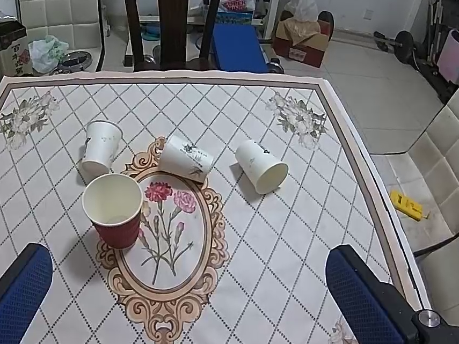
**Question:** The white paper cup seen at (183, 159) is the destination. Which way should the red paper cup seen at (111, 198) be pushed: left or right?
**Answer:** Right

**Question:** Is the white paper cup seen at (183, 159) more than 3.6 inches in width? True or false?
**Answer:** False

